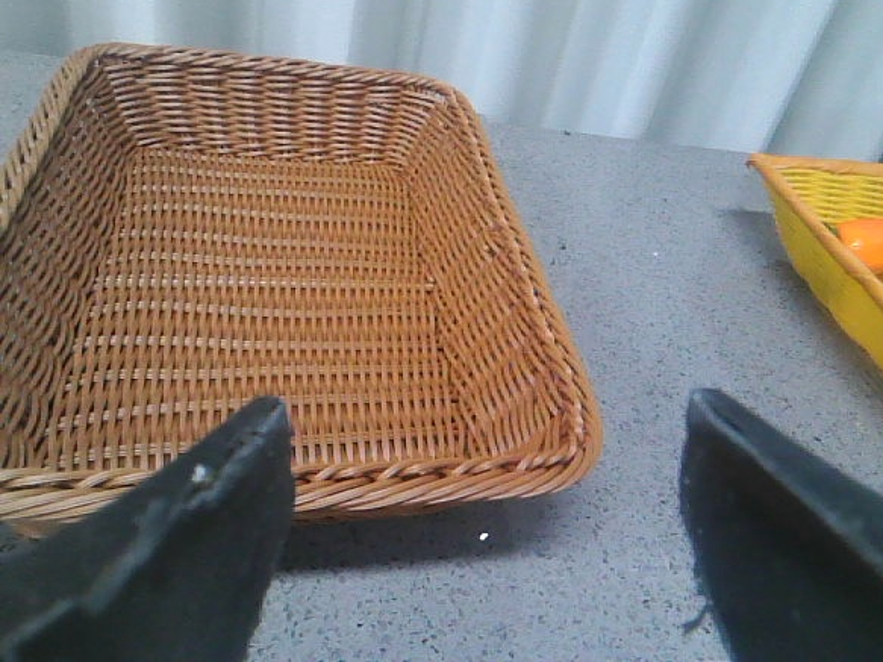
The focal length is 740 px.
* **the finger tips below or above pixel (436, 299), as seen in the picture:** below
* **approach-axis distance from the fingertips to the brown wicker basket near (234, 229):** 30.1 cm
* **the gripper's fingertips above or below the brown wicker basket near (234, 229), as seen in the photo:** below
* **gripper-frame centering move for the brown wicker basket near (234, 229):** left: 13.5 cm, down: 5.3 cm
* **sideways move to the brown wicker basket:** left: 13.5 cm
